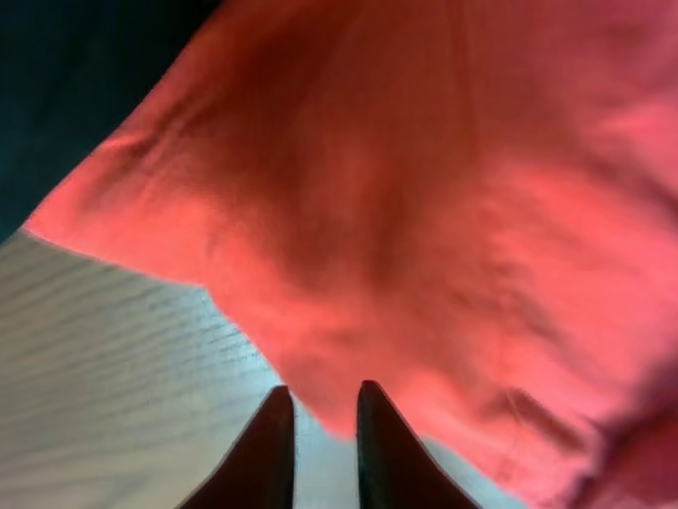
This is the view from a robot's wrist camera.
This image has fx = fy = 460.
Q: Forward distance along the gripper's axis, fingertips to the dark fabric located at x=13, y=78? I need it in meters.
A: Approximately 0.050 m.
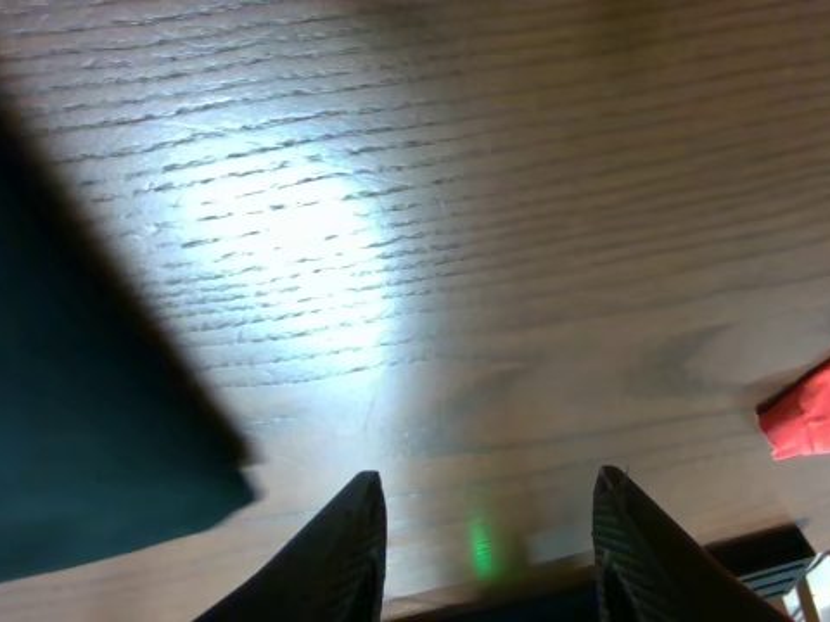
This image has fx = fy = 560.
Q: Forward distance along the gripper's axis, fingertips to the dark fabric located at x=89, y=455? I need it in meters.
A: Approximately 0.073 m.
